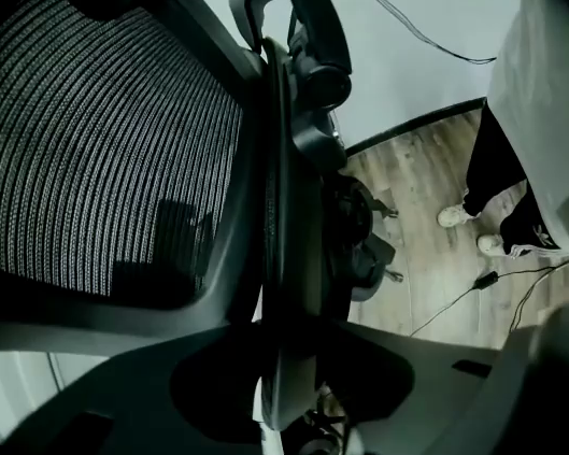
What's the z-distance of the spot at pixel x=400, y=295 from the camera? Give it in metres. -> 0.768 metres
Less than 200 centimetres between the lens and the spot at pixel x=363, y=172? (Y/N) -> Y
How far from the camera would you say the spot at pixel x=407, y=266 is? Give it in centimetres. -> 77.6 centimetres
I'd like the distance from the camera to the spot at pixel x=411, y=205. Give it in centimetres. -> 80.4 centimetres
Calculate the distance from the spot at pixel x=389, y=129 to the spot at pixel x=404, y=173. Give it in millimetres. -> 316 millimetres
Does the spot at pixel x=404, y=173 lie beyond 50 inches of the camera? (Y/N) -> N
